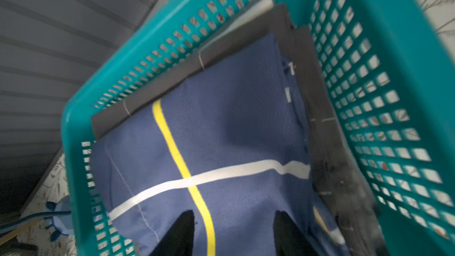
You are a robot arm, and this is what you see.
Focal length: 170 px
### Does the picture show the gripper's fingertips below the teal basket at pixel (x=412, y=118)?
Yes.

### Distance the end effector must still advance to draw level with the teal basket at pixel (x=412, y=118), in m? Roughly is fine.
The teal basket at pixel (x=412, y=118): 0.02 metres.

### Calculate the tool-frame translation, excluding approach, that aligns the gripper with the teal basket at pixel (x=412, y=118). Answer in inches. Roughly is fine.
You'd move 4 inches right and 2 inches up.

